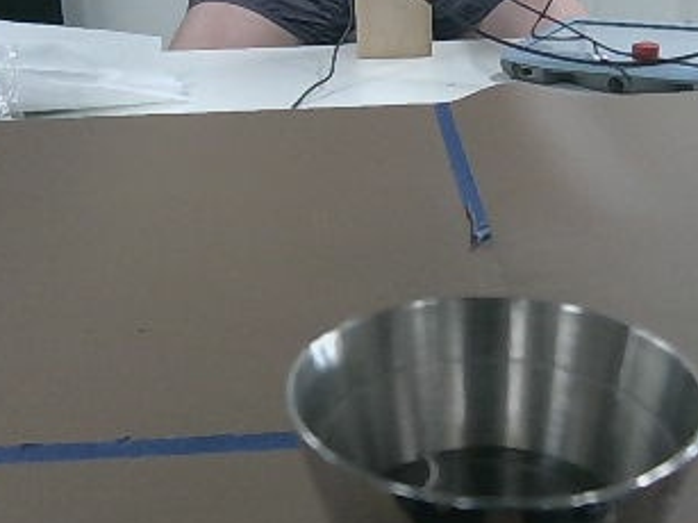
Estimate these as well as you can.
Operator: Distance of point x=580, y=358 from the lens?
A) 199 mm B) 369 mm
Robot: A)
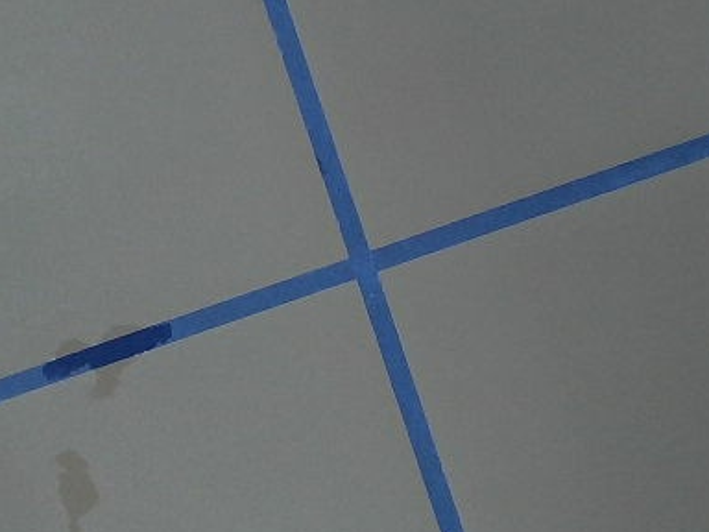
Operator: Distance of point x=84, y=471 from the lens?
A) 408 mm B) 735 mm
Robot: A)
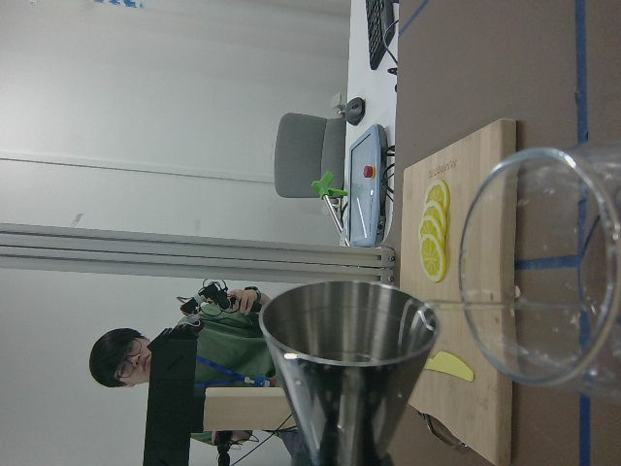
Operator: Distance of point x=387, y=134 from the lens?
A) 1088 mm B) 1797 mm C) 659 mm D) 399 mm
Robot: A)
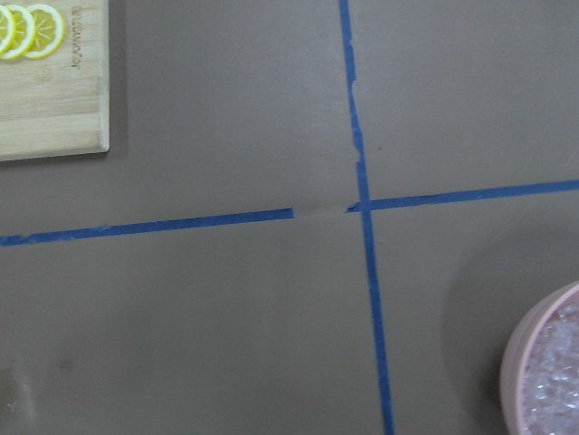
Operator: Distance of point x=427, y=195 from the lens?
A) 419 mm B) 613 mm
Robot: A)
